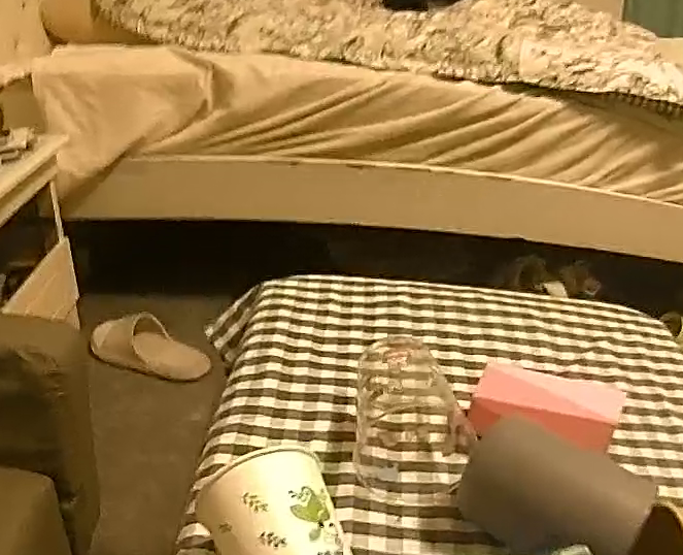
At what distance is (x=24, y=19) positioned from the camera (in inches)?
53.61

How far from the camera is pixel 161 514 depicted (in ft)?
3.054

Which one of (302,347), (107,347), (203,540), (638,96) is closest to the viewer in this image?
(203,540)

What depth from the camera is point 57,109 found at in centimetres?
124.1

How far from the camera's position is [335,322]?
53.2 cm

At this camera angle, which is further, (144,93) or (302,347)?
(144,93)

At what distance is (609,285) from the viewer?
1614 mm

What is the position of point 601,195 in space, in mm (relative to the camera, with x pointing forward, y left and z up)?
(1292, -558, 195)

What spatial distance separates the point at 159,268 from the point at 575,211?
102.7cm

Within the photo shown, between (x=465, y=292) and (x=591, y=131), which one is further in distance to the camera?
(x=591, y=131)

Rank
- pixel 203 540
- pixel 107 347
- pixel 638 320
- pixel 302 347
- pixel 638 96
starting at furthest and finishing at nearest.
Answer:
pixel 107 347 > pixel 638 96 > pixel 638 320 > pixel 302 347 > pixel 203 540

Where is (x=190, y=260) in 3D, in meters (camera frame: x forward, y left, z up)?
(1.650, 0.397, 0.051)

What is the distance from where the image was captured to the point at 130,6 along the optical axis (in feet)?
4.589

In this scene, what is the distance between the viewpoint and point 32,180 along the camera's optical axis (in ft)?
3.589

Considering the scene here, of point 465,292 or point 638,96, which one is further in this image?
point 638,96

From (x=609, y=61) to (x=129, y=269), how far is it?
4.153 feet

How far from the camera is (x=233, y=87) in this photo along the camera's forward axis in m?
1.246

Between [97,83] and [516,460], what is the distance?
1223mm

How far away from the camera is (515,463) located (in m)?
0.315

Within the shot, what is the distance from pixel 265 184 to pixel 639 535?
3.670 feet

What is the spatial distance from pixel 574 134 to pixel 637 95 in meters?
0.164

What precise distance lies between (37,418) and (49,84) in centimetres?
89.4

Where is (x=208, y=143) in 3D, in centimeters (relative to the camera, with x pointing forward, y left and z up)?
(128.6, 27.0, 28.4)
